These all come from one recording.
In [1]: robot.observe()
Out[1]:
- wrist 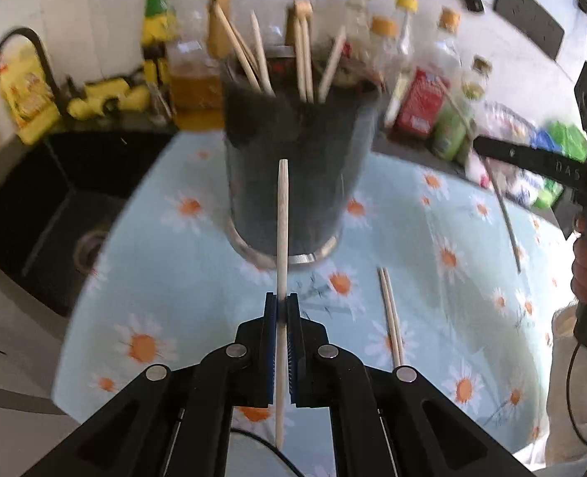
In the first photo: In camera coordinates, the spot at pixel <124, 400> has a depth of 0.048 m.
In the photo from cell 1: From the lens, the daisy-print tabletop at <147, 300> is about 0.200 m away.
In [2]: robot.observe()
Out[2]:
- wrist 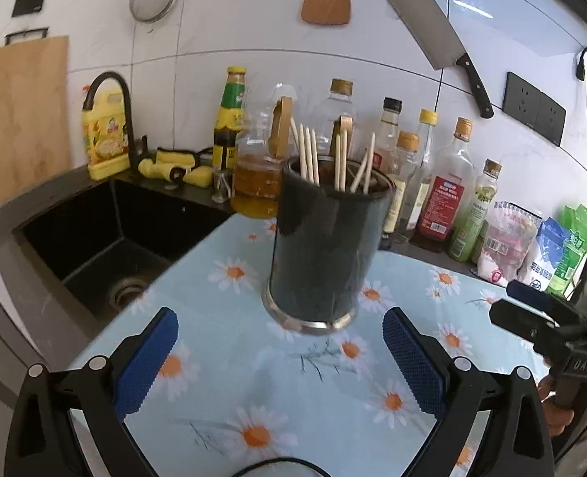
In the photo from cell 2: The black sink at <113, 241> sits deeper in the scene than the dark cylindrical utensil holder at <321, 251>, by 0.385 m.
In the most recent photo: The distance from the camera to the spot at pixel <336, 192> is 0.187 m.
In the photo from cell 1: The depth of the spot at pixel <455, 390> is 0.183 m.
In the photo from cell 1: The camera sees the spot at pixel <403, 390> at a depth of 0.059 m.
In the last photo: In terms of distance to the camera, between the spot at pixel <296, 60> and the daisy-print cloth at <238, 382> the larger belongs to the spot at pixel <296, 60>.
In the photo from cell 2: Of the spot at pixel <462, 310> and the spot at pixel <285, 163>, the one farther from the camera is the spot at pixel <462, 310>.
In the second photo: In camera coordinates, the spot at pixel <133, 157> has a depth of 0.536 m.
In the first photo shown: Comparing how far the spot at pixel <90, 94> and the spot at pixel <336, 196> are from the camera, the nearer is the spot at pixel <336, 196>.
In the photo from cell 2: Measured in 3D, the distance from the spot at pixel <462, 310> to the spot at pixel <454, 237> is 0.172 m.
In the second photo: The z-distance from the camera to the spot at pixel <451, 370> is 0.065 m.
